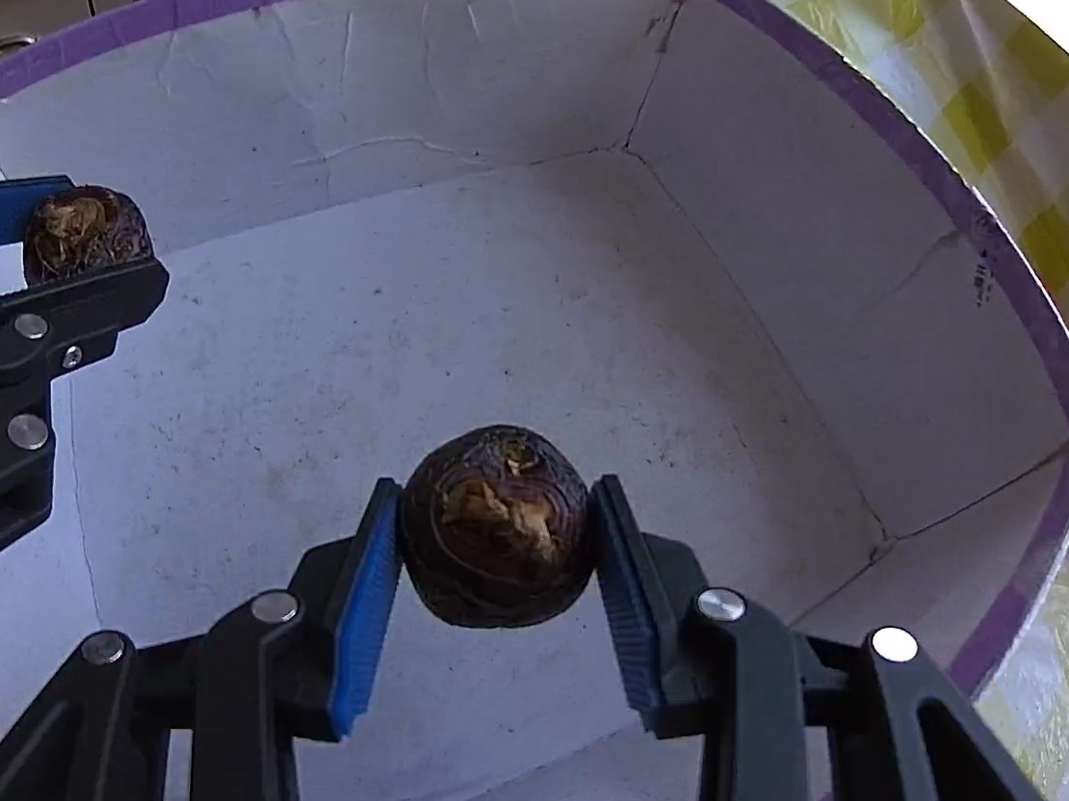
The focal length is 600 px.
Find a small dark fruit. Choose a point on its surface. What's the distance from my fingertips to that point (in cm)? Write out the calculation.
Where the fingertips would meet: pixel (505, 515), depth ≈ 12.9 cm
Small dark fruit: pixel (494, 508), depth ≈ 10.4 cm
Ahead = object depth − fingertip depth = 10.4 − 12.9 = -2.5 cm
Right of the fingertips ≈ -0.2 cm
Down from the fingertips ≈ -0.8 cm
Straight-line distance = √(ahead² + right² + down²) = √((-2.5)² + (-0.2)² + (-0.8)²) = 2.6 cm
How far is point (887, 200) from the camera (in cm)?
18.2
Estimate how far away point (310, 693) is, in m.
0.066
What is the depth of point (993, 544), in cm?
12.2
